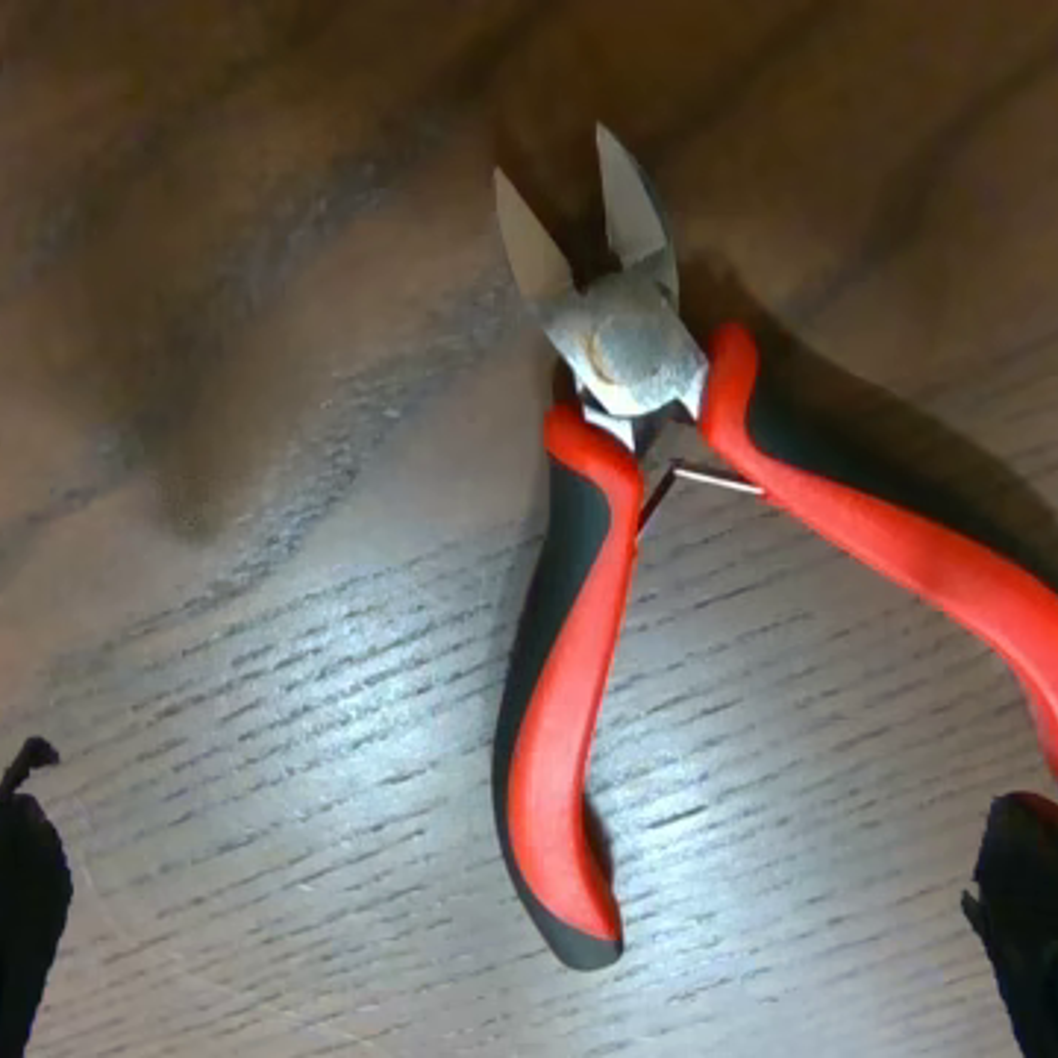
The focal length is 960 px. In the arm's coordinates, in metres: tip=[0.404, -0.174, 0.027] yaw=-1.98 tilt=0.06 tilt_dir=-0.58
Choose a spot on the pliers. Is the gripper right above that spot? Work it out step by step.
Pliers: at (592, 589)
Spot straight below the gripper: (509, 737)
Offset right in the picture ≈ 0.010 m
Offset up in the picture ≈ 0.021 m
Picture right, in the arm's axes = (cos(yaw), sin(yaw)) = (cos(-1.98), sin(-1.98)) = (-0.398, -0.917)
Picture up, in the arm's axes = (-sin(yaw), cos(yaw)) = (0.917, -0.398)
Move = offset right × picture right + offset up × picture up = 0.010 × (-0.398, -0.917) + 0.021 × (0.917, -0.398) = (0.015, -0.018) m
Target = tip + move = (0.404, -0.174) + (0.015, -0.018) = (0.419, -0.192) m
Length of the move = √(0.015² + (-0.018)²) = 0.023 m
Lined up (within 0.02 m)? 0.023 ≥ 0.02, so no
